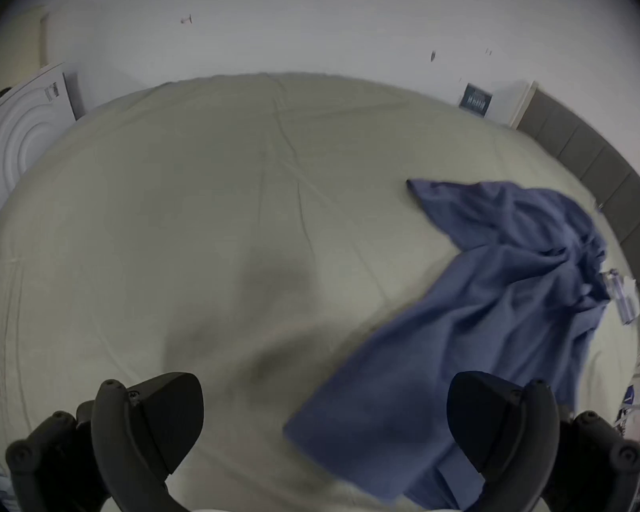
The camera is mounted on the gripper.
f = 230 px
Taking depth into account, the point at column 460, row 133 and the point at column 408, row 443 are 46.6 centimeters apart.
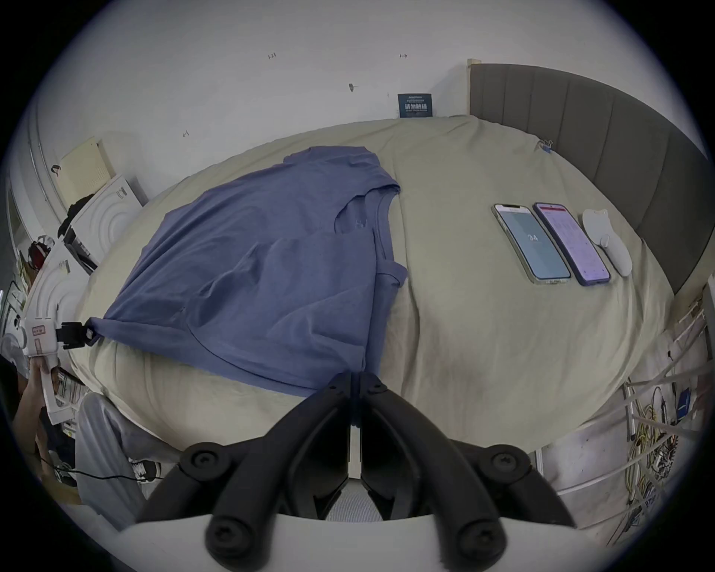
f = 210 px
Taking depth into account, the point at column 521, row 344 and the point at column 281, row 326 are 22.4 centimeters apart.
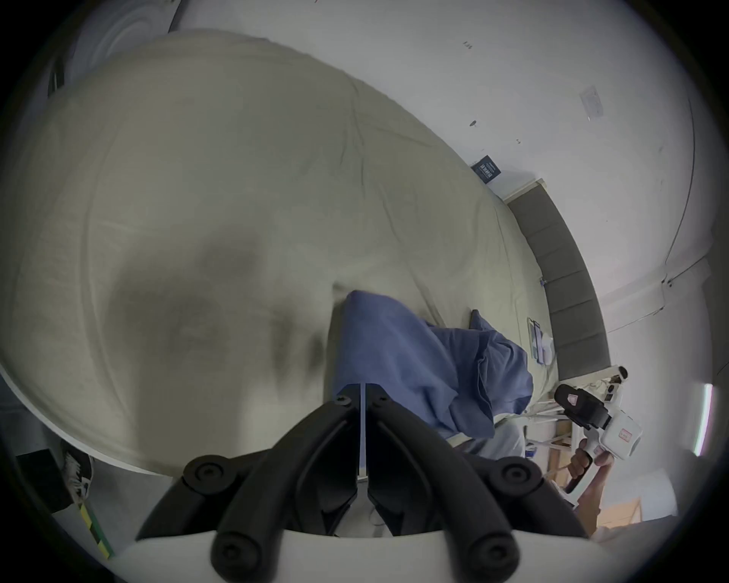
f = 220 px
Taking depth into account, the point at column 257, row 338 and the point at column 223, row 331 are 2.7 centimeters apart.
